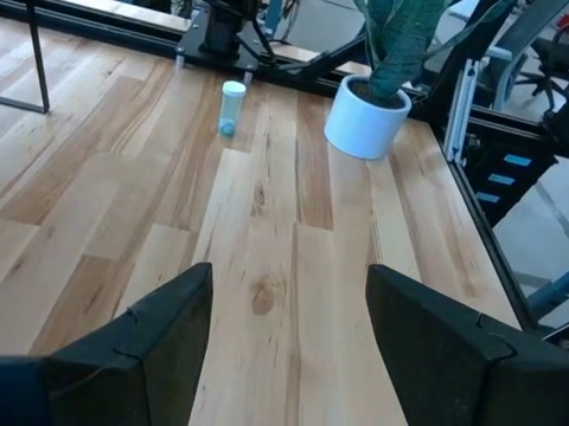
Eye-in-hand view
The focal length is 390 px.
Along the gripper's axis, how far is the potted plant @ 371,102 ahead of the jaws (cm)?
approximately 41 centimeters
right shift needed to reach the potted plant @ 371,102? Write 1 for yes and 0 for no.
1
